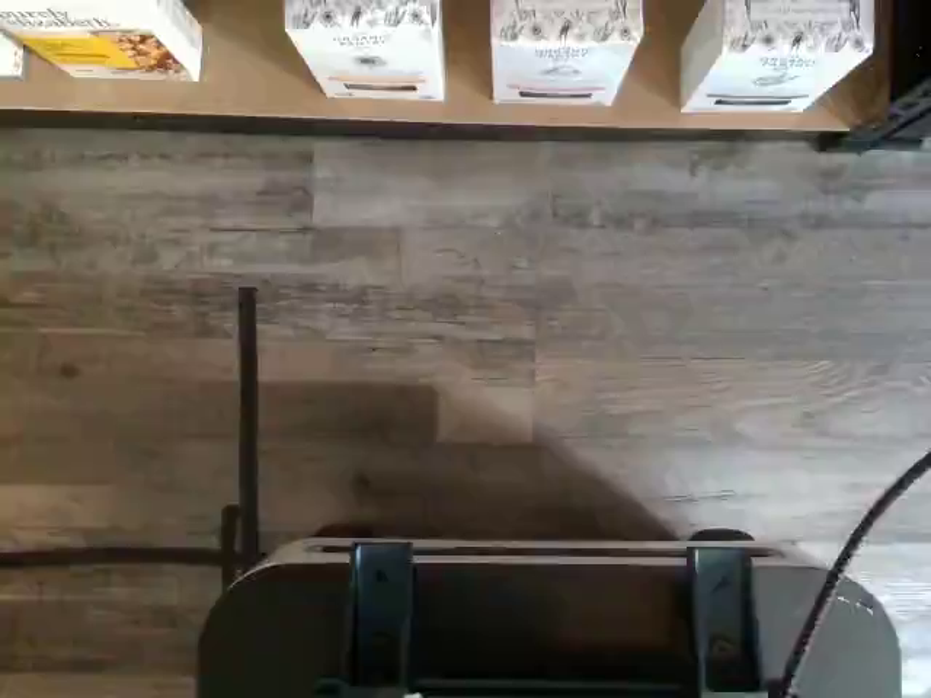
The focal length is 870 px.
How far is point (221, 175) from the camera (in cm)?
96.9
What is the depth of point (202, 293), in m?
0.969
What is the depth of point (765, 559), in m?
0.634
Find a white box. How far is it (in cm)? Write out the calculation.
Pixel: (367, 50)
Endpoints: (298, 50), (442, 50)
Apparent size = 442 − 298 = 144 px
Real size ≈ 12.5 cm
Depth = focal length × real size / apparent size = 870 × 12.5 / 144 = 75.5 cm
